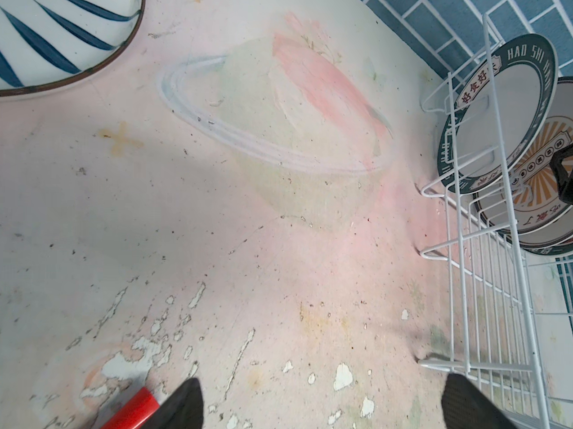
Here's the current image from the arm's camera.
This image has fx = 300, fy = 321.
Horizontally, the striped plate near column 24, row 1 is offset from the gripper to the left.
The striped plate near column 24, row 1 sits 18.2 centimeters from the camera.
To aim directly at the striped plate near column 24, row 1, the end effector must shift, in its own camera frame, up.
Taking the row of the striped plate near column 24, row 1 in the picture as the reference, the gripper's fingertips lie below it.
